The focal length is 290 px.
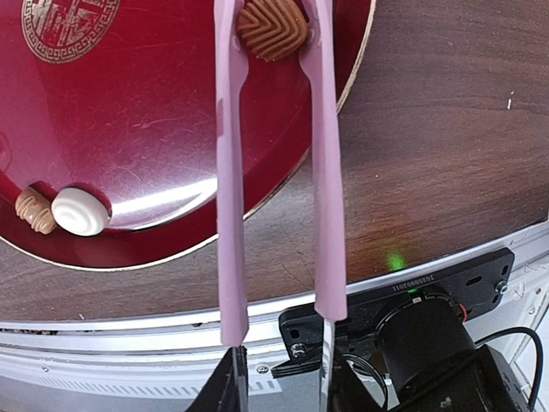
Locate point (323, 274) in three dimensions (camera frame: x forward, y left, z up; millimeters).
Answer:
(78, -12, -19)

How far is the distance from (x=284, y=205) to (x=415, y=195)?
8.1 centimetres

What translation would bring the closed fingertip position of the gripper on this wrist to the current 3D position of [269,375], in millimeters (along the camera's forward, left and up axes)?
(140, 10, -101)

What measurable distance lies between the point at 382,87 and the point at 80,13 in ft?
0.537

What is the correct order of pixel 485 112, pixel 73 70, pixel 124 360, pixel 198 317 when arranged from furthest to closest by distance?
pixel 124 360 → pixel 198 317 → pixel 485 112 → pixel 73 70

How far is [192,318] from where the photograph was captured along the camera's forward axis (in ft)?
0.655

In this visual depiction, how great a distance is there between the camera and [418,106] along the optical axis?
0.141 meters

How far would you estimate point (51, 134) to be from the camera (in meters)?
0.130

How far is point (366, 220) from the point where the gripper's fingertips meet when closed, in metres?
0.104

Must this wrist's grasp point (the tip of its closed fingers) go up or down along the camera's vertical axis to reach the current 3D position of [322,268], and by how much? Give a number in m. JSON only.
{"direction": "up", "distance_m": 0.037}

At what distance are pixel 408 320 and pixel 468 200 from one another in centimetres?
9.1

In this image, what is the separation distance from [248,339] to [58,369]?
0.255 m

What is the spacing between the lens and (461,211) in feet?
0.564

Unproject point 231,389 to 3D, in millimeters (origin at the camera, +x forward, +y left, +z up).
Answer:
(69, 13, -52)

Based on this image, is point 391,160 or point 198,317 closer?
point 391,160

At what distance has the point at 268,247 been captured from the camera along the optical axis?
0.174m

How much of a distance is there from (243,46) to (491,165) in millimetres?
170

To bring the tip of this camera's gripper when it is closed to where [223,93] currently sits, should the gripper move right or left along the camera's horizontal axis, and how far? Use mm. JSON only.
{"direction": "left", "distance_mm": 19}

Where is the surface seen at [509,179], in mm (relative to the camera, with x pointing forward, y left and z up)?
(163, -166, 17)

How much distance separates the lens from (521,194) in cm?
16.9

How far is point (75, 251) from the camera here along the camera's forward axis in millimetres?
146

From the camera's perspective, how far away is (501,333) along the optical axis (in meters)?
0.197

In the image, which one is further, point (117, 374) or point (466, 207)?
point (117, 374)

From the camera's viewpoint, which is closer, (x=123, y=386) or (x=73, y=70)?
(x=73, y=70)

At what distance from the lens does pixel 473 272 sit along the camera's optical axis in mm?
186

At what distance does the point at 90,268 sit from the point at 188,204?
2.80 inches

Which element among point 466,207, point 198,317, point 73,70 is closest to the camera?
point 73,70
